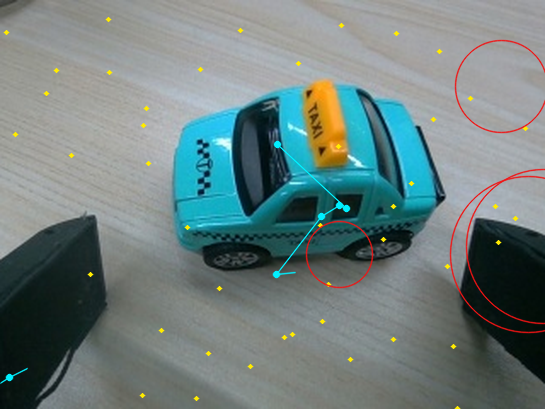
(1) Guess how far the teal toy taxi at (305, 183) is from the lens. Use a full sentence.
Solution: The distance between the lens and the teal toy taxi at (305, 183) is 7.7 cm.
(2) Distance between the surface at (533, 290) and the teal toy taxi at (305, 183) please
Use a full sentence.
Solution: Between the surface at (533, 290) and the teal toy taxi at (305, 183), the distance is 4.6 cm.
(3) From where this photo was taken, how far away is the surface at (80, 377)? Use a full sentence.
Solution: From the lens, the surface at (80, 377) is about 8.6 cm away.
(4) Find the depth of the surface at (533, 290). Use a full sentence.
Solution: The estimated depth of the surface at (533, 290) from the camera is 7.0 cm.
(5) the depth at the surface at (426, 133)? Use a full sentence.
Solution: The camera is separated from the surface at (426, 133) by 12.5 cm.
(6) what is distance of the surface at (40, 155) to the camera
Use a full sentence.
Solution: In this image, the depth of the surface at (40, 155) is roughly 11.4 cm.
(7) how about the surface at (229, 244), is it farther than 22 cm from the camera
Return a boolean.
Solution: false
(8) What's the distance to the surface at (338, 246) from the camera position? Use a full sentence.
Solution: The estimated depth of the surface at (338, 246) from the camera is 9.4 cm.
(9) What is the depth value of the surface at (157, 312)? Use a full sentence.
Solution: The distance between the lens and the surface at (157, 312) is 9.4 cm.
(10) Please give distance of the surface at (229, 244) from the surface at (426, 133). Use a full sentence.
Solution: The real-world distance between the surface at (229, 244) and the surface at (426, 133) is approximately 7.9 cm.
